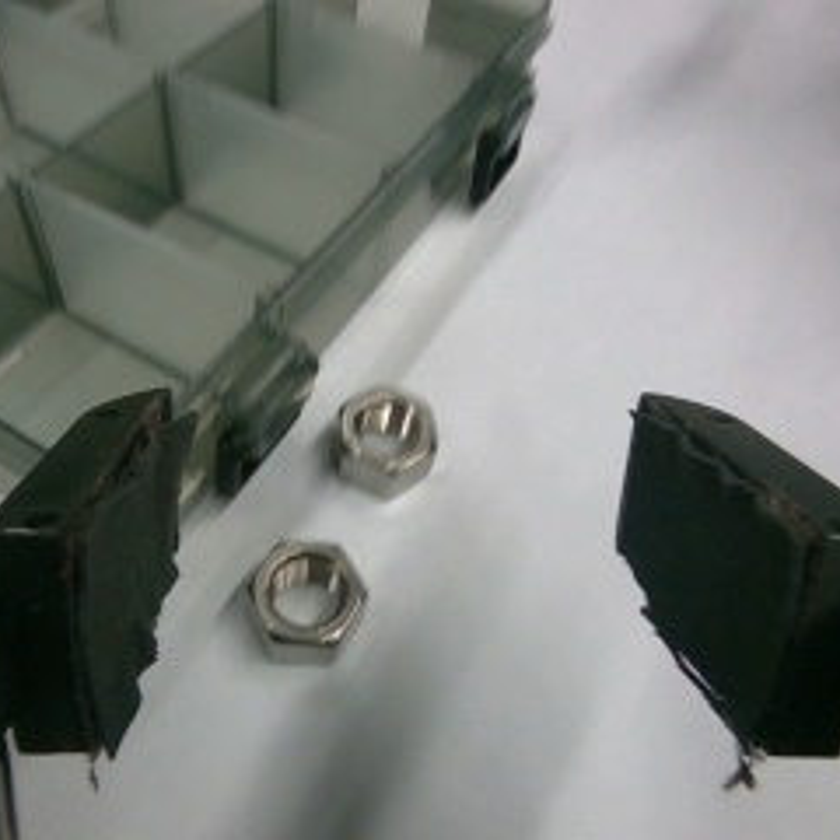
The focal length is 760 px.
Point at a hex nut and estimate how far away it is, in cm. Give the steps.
Pixel: (302, 565)
Edges: (308, 544), (308, 663)
Apparent size = 663 - 544 = 119 px
Actual size ≈ 2.2 cm
Depth = focal length × actual size / apparent size = 760 × 2.2 / 119 = 14.1 cm
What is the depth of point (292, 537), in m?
0.162
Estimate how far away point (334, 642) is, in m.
0.139
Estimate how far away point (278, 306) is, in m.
0.144
